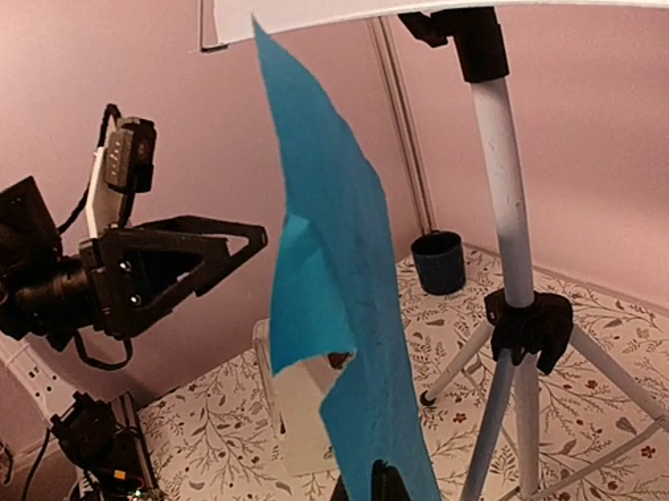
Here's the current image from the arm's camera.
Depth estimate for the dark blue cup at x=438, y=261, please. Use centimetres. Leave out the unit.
73.8
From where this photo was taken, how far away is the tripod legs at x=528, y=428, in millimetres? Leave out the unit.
306
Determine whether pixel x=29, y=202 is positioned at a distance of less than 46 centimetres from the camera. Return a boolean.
true
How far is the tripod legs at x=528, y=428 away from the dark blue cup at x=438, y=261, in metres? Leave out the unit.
0.449
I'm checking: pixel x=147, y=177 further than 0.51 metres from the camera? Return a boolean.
false
